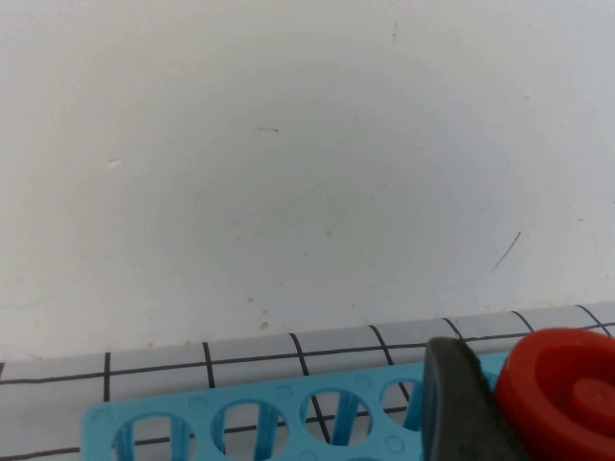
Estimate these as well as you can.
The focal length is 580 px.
**Depth estimate for the spot at (161, 231), please. (in m)**
roughly 0.288 m

**checking depth order, the spot at (246, 36) or the spot at (47, 299) nearer the camera?**
the spot at (246, 36)

**camera to the spot at (540, 138) distance pls
(in m)**
roughly 0.318 m

**Camera distance of the spot at (197, 217)? (in m)**
roughly 0.289 m

**So how far is the spot at (295, 282) from the spot at (197, 217)? (in m)**
roughly 0.070 m

**Could you estimate how far the spot at (295, 282) is from the camera? (in m)**
roughly 0.326 m

